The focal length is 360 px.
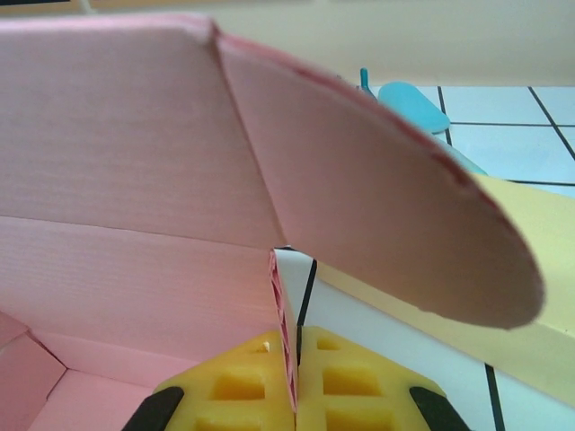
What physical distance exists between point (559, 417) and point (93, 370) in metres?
0.221

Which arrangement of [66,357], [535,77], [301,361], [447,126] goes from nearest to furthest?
[301,361]
[66,357]
[447,126]
[535,77]

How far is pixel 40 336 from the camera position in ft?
0.508

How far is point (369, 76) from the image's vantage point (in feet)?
1.563

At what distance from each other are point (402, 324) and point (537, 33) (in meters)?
0.412

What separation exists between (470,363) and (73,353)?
195 mm

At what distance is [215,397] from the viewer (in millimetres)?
64

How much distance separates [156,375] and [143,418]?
4.62 inches

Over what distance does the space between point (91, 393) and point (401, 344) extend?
16.2 cm

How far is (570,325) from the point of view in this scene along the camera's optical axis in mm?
146

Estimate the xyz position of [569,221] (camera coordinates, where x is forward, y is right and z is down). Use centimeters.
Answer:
(19.1, 15.3, 0.1)

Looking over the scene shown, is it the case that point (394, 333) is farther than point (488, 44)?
No

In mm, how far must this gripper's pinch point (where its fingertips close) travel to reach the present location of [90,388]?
142

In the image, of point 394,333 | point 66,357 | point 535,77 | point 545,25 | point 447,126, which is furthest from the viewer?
point 535,77

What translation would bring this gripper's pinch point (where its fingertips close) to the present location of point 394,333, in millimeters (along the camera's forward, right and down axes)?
(104, 58, 29)

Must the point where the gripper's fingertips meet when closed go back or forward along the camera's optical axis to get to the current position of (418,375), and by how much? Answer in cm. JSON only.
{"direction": "back", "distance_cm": 2.7}

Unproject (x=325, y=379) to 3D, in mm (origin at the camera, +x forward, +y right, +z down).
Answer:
(69, 7, 31)

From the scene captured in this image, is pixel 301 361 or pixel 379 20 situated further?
pixel 379 20

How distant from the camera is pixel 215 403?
5.8cm

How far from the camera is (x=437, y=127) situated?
1.133ft

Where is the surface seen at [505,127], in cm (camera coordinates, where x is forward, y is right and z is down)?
(35.0, 21.7, -9.2)

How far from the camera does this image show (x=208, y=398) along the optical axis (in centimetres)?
6.1

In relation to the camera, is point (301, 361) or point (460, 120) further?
point (460, 120)

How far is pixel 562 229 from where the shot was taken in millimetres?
187

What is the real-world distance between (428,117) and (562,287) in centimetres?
23.7

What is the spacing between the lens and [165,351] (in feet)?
0.442

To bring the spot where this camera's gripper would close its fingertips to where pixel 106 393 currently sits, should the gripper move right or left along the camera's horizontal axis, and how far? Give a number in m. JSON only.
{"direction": "left", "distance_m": 0.093}
